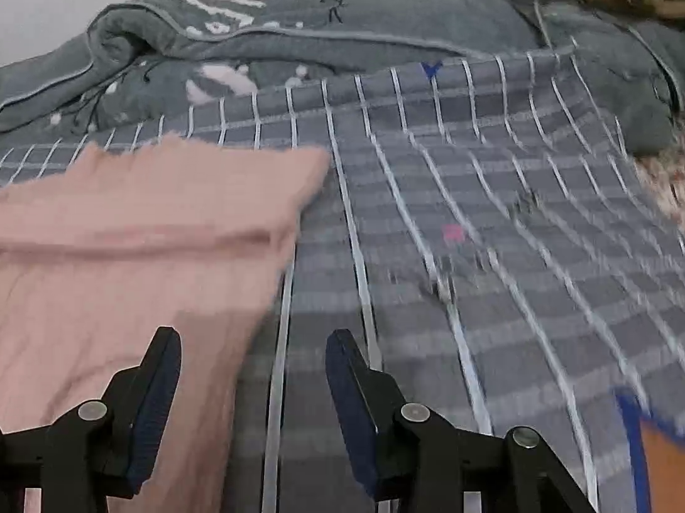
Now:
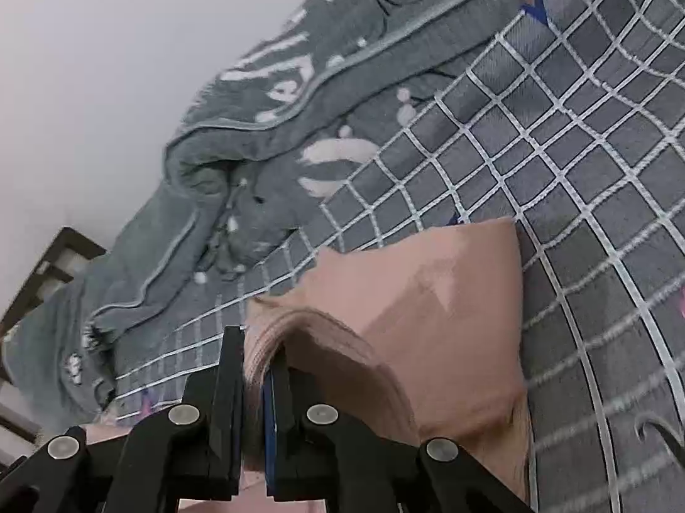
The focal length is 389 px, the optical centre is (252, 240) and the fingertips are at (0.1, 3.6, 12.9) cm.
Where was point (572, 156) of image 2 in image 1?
[398, 152]
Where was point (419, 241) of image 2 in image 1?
[251, 151]
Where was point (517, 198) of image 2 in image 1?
[342, 157]
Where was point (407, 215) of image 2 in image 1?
[250, 139]
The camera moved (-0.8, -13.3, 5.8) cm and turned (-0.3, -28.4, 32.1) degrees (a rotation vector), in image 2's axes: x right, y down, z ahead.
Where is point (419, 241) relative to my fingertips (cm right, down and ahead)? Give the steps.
Same point in image 1: (251, 151)
Lens distortion: small
Corrected for the turn = (251, 151) rotated by (0.3, 28.4, -32.1) degrees = (393, 99)
Parallax in y = 99 - 241 = -142 px
Pixels from centre = 99 - 240 = -141 px
Depth = (focal length * move down - pixels from centre * move ahead) / parallax = (389 * (-13.3) - (-141) * 5.8) / (-142) = (-5173.7 - (-817.8)) / (-142) = -4355.9 / (-142) = 30.7 cm
Right of the camera ~ 14.1 cm
Down from the camera ~ 0.1 cm
Offset = (right, down, depth) - fingertips = (14.1, 0.1, 30.7) - (0.1, 3.6, 12.9) = (14.0, -3.5, 17.8) cm
Would closing now pinch that exact spot? no
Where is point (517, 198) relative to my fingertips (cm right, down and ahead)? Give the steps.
Same point in image 1: (342, 157)
Lens distortion: large, but it mostly cancels out here
Corrected for the turn = (342, 157) rotated by (0.3, 28.4, -32.1) degrees = (498, 29)
Parallax in y = 29 - 198 = -169 px
Pixels from centre = 29 - 240 = -211 px
Depth = (focal length * move down - pixels from centre * move ahead) / parallax = (389 * (-13.3) - (-211) * 5.8) / (-169) = (-5173.7 - (-1223.8)) / (-169) = -3949.9 / (-169) = 23.4 cm
Right of the camera ~ 19.3 cm
Down from the camera ~ -3.1 cm
Offset = (right, down, depth) - fingertips = (19.3, -3.1, 23.4) - (0.1, 3.6, 12.9) = (19.2, -6.7, 10.5) cm
Would closing now pinch that exact spot? no
